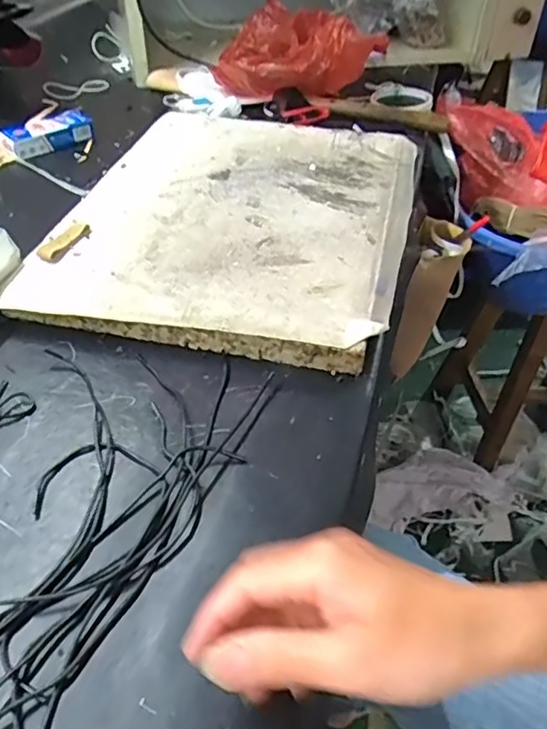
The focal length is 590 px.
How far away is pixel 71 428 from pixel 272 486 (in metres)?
0.146

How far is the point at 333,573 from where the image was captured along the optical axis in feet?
0.806

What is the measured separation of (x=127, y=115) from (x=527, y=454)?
38.30 inches

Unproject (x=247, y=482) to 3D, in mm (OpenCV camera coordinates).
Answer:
(-16, 74, 375)

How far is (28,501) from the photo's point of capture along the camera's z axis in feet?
1.197

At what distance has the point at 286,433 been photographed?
0.402 metres

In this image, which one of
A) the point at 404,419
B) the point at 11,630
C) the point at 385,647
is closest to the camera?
the point at 385,647

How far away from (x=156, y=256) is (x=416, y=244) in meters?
0.295

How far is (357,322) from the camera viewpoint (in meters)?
0.453

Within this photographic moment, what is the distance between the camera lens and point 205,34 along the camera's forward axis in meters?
1.051

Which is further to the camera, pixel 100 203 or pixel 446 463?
pixel 446 463

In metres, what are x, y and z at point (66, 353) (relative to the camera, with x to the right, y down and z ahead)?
(-0.162, -0.008, 0.464)

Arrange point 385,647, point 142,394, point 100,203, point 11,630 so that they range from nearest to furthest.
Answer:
point 385,647, point 11,630, point 142,394, point 100,203

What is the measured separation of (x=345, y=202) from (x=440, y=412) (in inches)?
34.62

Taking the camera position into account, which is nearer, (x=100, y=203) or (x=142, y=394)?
(x=142, y=394)

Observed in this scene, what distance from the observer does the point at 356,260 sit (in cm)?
51.4

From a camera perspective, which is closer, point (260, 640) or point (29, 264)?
point (260, 640)

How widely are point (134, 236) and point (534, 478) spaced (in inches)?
38.51

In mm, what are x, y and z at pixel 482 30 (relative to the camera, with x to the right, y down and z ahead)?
(375, -599, 1059)

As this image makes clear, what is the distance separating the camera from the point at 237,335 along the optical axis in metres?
0.448

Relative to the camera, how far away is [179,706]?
0.281 meters

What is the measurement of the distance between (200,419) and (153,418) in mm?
33

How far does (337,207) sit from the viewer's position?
1.928ft
